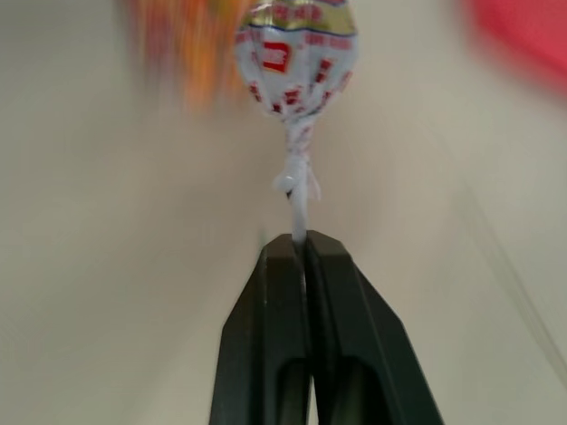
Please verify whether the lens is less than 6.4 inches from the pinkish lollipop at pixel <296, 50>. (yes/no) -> Yes
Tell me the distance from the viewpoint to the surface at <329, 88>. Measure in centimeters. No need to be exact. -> 11 centimeters
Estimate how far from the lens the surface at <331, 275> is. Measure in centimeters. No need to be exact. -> 7 centimeters
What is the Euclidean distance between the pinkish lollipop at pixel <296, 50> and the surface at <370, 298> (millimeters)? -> 73 millimeters
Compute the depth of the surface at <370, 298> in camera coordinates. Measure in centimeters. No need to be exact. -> 7 centimeters
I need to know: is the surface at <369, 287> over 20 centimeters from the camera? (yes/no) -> No
